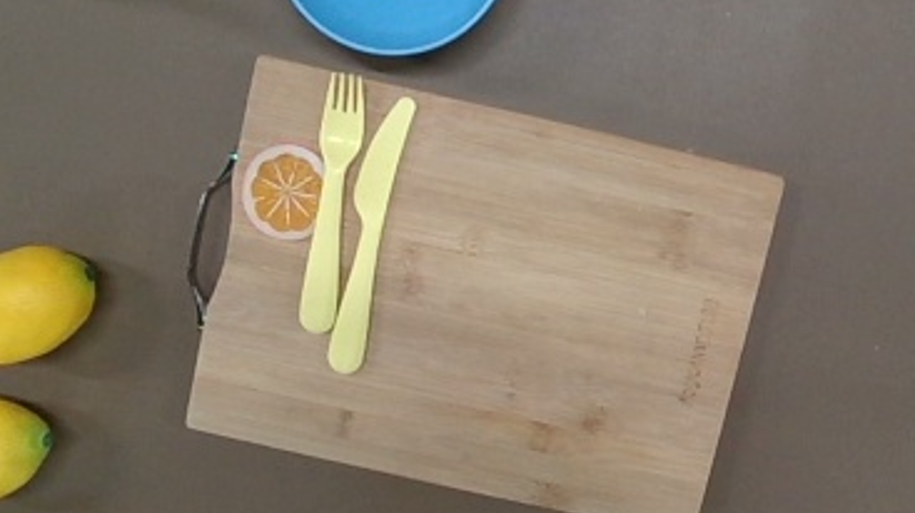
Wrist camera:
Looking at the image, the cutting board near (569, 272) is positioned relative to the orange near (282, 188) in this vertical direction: down.
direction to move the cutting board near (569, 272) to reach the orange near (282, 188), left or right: left
